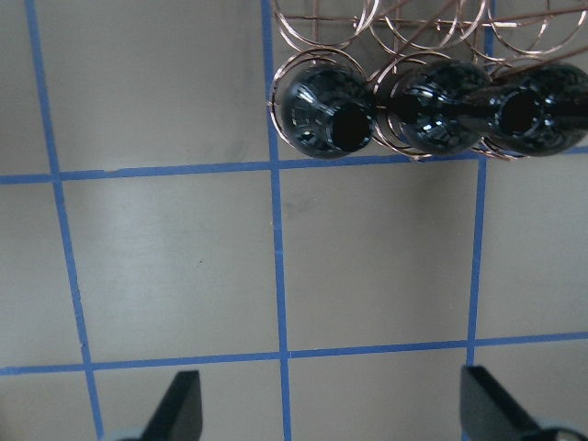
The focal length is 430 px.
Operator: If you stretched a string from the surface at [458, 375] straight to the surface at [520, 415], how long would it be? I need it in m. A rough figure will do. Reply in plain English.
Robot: It's about 0.49 m.
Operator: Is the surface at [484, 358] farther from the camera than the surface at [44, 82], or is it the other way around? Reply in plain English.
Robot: The surface at [484, 358] lies farther out.
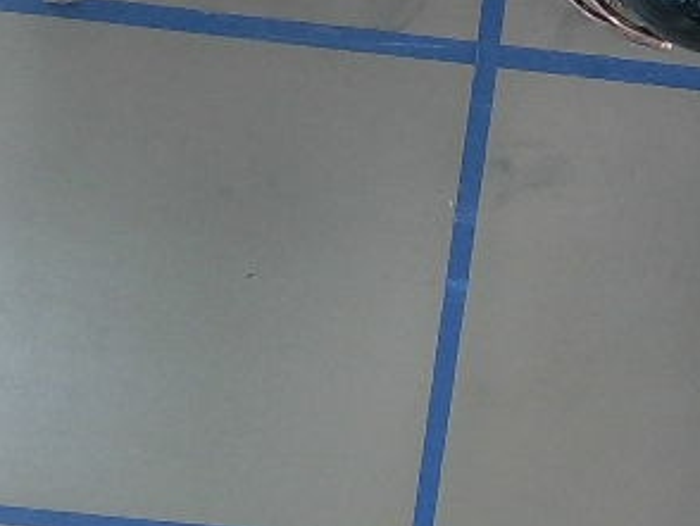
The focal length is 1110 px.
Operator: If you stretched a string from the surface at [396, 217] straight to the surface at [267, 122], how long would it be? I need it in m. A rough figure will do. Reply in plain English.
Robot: It's about 0.07 m.
